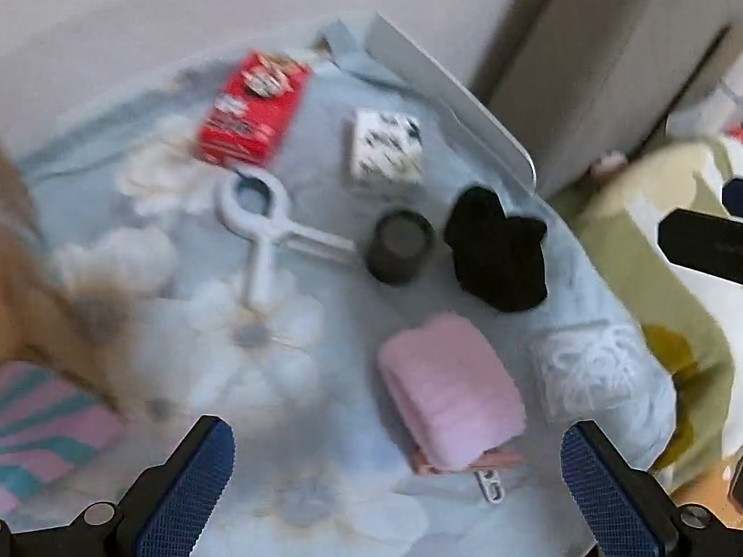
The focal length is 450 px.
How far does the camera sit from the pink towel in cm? 22.3 centimetres.
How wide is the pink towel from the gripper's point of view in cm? 6.2 centimetres.
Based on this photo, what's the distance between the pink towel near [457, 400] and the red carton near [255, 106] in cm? 22.9 centimetres.
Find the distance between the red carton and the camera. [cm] 26.4 centimetres.
